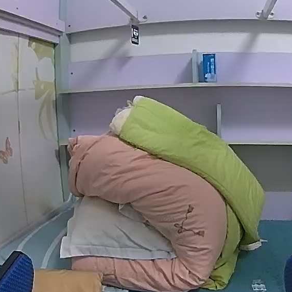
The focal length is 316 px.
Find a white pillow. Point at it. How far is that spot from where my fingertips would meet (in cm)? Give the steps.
Where the fingertips would meet: pixel (159, 248), depth: about 13.1 cm
White pillow: pixel (101, 236), depth: about 93.9 cm
Forward = object depth - fingertip depth = 93.9 - 13.1 = 80.8 cm
Right of the fingertips: about -17.8 cm
Down from the fingertips: about 17.8 cm
Total distance = sqrt(forward^2 + right^2 + down^2) = sqrt(80.8^2 + (-17.8)^2 + 17.8^2) = 84.6 cm
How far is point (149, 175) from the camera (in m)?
0.922
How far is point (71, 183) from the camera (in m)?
1.044
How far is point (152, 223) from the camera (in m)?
0.936
